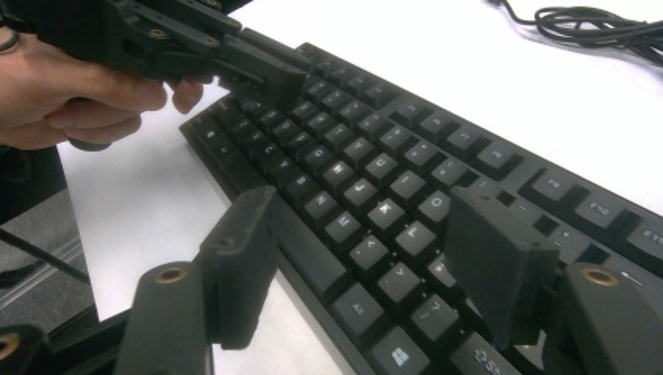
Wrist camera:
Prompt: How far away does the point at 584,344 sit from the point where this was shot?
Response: 2.1in

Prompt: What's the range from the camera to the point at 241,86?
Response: 6.7in

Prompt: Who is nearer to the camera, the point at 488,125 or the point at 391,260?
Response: the point at 391,260

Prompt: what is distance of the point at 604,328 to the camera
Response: 2.0in

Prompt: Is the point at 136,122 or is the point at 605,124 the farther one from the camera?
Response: the point at 136,122

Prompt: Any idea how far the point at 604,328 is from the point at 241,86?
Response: 6.5in

